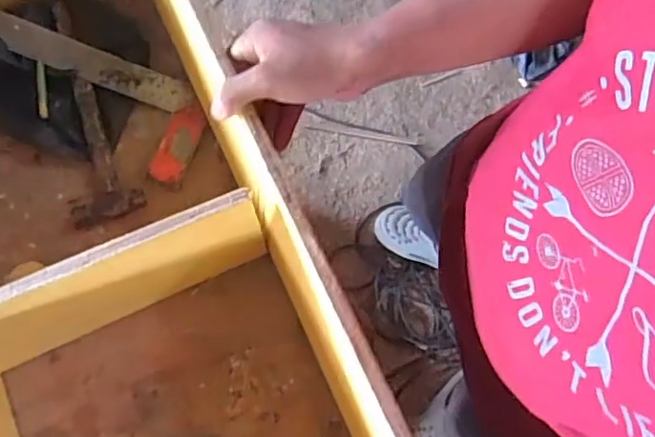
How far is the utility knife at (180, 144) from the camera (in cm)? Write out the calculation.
Edges: (197, 104), (160, 183)
Real span across the line of sight ≈ 9.9 cm
Span in pixels = √((197 − 160)² + (183 − 104)²) = 87 px
Focal length ≈ 610 px
Distance from the camera = focal length × real span ÷ span in pixels = 610 × 9.9 ÷ 87 = 69.4 cm
